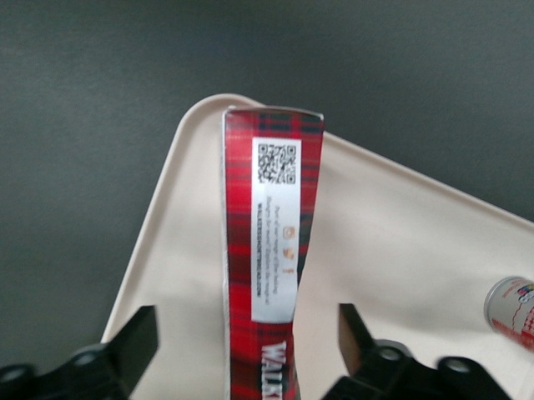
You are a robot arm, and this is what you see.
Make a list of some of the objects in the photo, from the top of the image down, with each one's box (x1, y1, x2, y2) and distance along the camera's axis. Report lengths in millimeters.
1. beige plastic tray: [103, 95, 534, 400], 255 mm
2. white and red can: [485, 277, 534, 352], 251 mm

